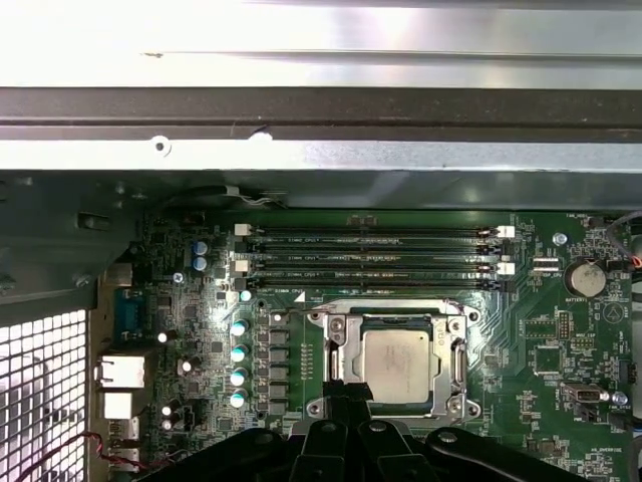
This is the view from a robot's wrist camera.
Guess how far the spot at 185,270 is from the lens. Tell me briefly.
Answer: About 23.8cm.
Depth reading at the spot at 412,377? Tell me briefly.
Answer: I'd say 22.8cm.
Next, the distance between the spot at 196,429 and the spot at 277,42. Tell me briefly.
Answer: Approximately 25.1cm.
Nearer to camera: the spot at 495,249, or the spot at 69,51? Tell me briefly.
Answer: Closer: the spot at 495,249
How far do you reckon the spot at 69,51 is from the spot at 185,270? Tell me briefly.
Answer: Close to 17.0cm.
